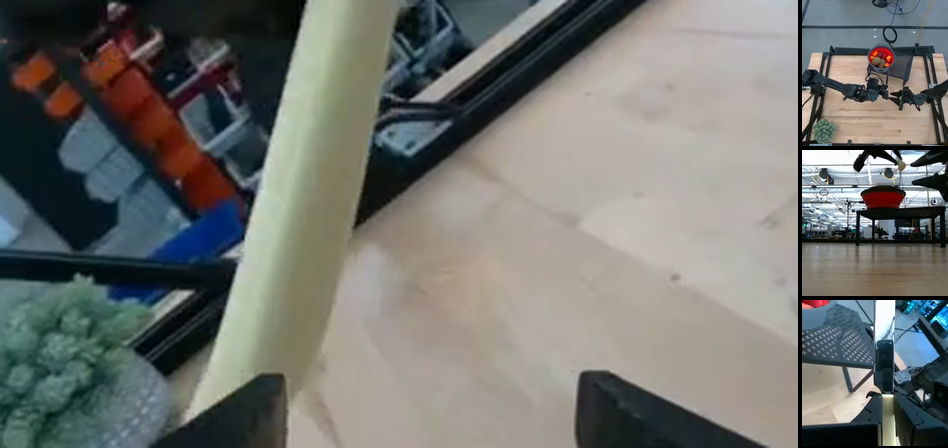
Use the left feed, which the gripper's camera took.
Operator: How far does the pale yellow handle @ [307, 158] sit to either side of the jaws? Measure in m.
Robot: left by 0.018 meters
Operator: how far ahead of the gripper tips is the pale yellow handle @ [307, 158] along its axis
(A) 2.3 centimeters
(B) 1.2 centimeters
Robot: B
